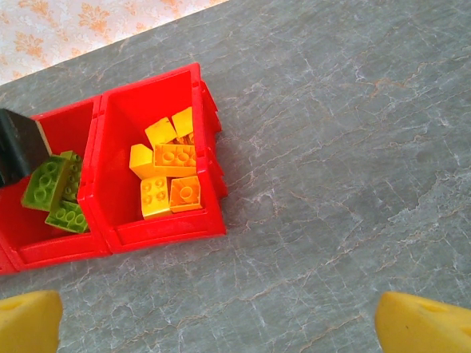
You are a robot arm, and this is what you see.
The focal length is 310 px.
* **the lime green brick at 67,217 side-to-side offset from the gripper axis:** 17.7 centimetres to the left
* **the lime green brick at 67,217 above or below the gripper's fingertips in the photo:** above
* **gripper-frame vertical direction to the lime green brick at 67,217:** down
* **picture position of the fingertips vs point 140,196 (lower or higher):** lower
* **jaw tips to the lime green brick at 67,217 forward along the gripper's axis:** 24.2 centimetres
